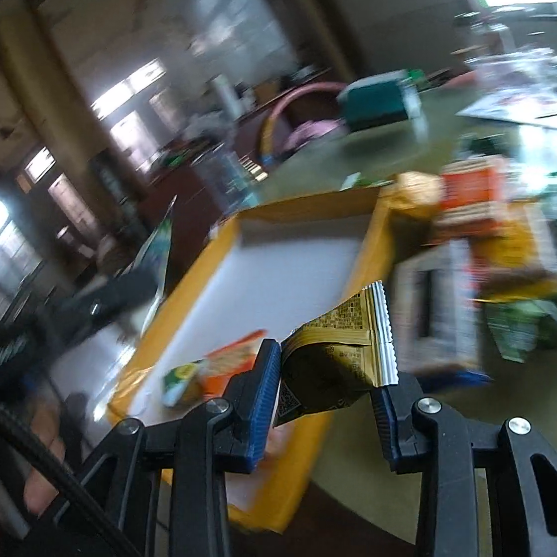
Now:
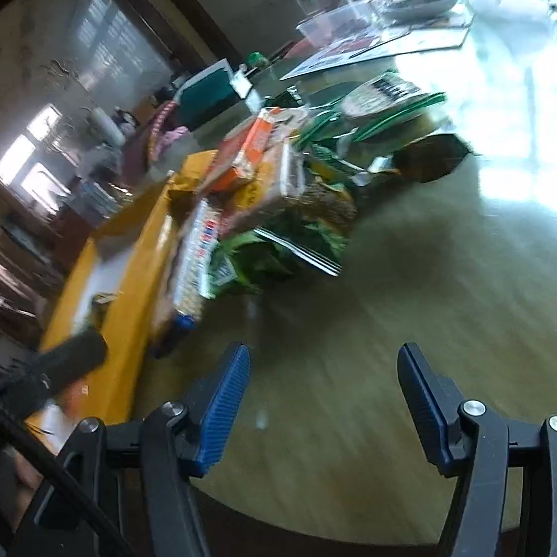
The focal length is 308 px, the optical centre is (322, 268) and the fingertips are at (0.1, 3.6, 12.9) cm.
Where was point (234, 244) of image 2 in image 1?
[527, 312]
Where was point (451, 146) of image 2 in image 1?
out of view
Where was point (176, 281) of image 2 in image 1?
[452, 329]
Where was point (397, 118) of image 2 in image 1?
out of view
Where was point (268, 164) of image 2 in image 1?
[515, 224]
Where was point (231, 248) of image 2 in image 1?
[527, 315]
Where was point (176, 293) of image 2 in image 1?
[460, 344]
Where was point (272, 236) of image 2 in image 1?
[553, 314]
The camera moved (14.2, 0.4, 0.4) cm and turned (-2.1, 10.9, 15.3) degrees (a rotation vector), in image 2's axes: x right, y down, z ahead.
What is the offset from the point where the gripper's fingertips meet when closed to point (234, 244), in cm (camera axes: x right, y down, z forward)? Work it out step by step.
In image 1: (527, 312)
Lens distortion: too large to triangulate
Depth by eye ≈ 17.0 cm
Right of the camera = (x − centre x) × depth / focal length = (234 − 322) × 17.0 / 308 = -4.9 cm
Down from the camera = (y − centre y) × depth / focal length = (244 − 268) × 17.0 / 308 = -1.3 cm
From the fingertips = (right, down, depth) − fingertips = (-4.9, -1.3, 17.0) − (0.1, 3.6, 12.9) = (-5.0, -4.9, 4.1) cm
Between the fingers? no
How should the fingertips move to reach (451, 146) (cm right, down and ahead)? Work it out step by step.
In image 1: out of view, so can't triangulate
Depth by eye ≈ 14.7 cm
Right of the camera ≈ 6.9 cm
Down from the camera ≈ -6.6 cm
From the fingertips = (right, down, depth) − fingertips = (6.9, -6.6, 14.7) − (0.1, 3.6, 12.9) = (6.8, -10.2, 1.8) cm
Between the fingers? no
